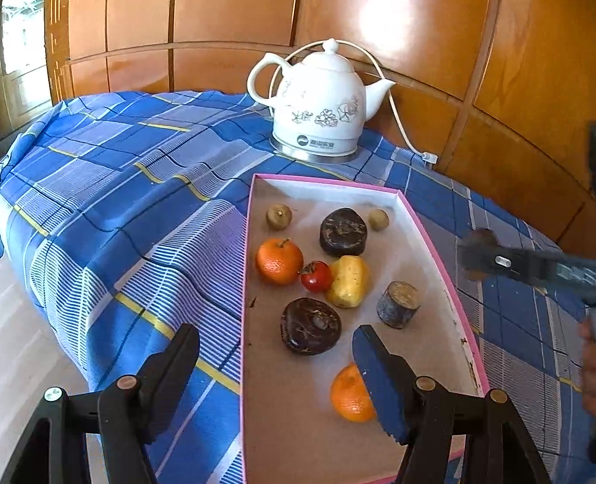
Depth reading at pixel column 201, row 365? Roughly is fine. 0.17 m
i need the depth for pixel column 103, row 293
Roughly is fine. 0.18 m
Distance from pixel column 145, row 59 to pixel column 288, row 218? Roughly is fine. 0.80 m
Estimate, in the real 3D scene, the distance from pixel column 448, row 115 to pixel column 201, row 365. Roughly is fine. 0.58 m
